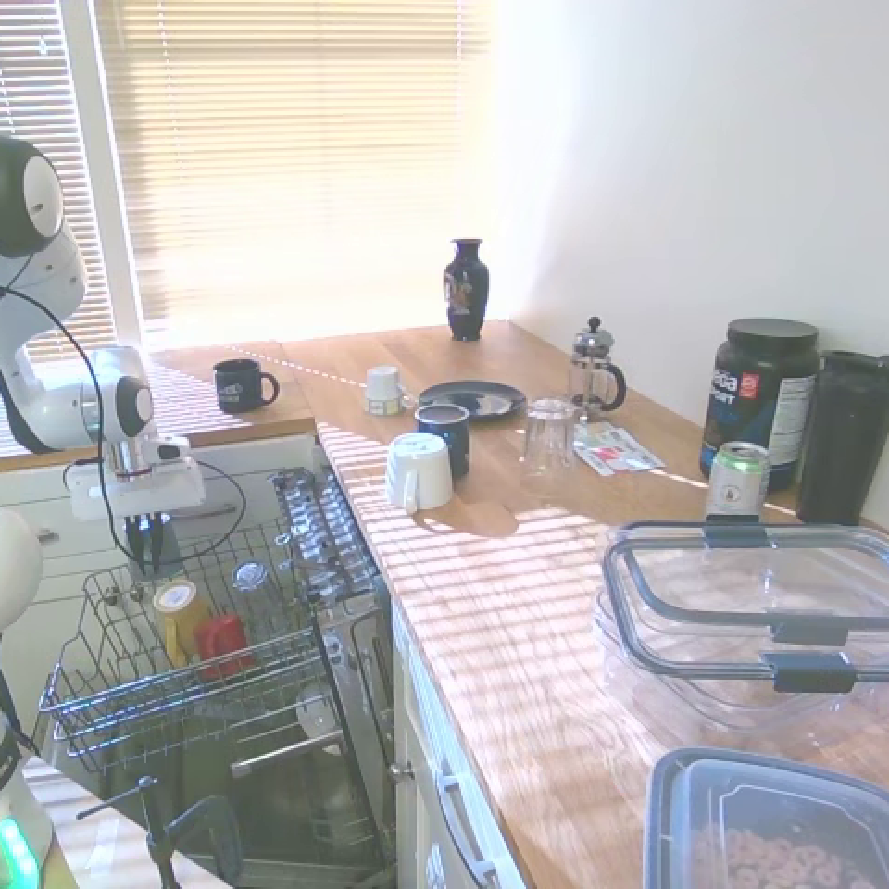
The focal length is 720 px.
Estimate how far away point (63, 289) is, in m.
0.782
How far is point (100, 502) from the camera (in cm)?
109.7
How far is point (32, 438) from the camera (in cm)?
95.9
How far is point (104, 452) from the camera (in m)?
1.069
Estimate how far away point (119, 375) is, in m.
0.982
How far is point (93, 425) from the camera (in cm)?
96.0
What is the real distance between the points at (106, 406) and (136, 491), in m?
0.190
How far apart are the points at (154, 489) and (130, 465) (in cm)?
5.9
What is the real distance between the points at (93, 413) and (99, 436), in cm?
3.5
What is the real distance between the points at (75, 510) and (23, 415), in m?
0.204
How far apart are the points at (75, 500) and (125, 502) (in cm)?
7.3
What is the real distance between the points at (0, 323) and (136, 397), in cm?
20.5
